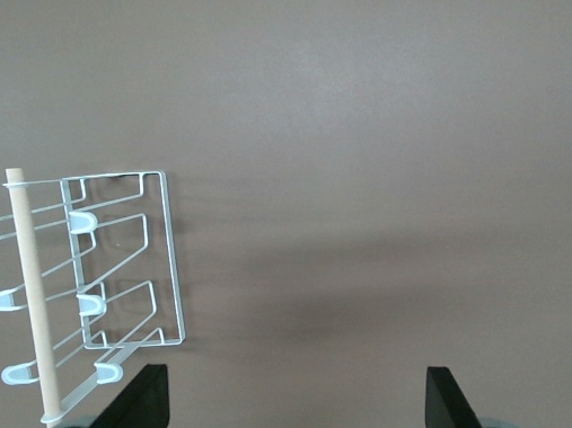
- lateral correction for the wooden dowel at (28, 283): left
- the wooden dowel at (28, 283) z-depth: 39.1 cm
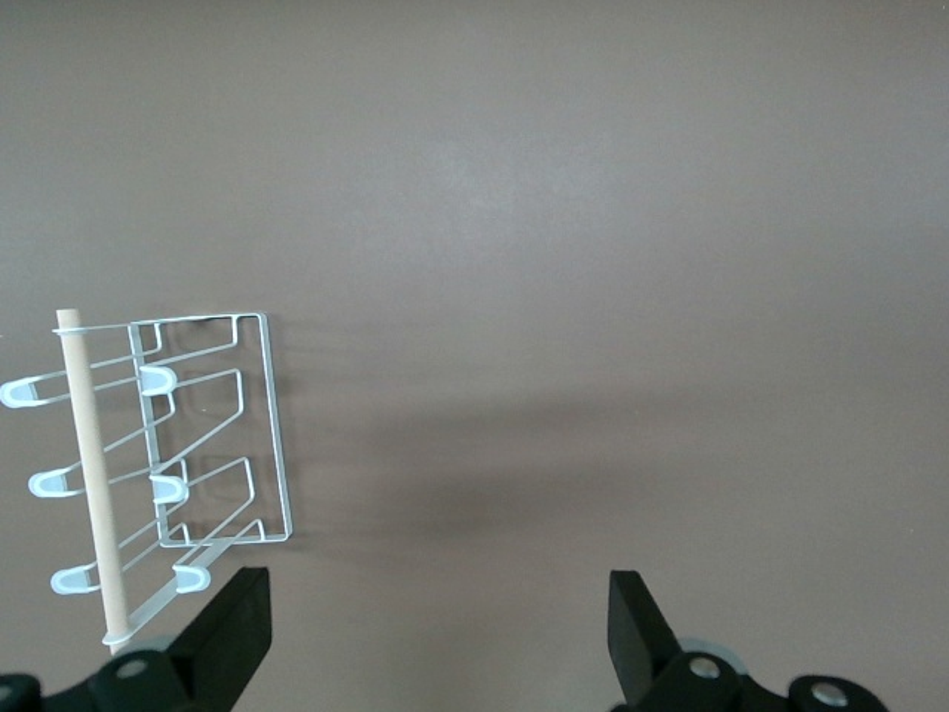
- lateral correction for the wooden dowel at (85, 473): left
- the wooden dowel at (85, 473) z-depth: 39.2 cm
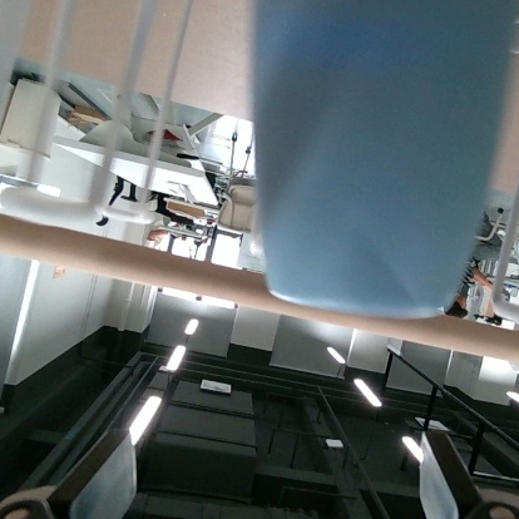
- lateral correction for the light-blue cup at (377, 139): right
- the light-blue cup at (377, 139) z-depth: 13.4 cm
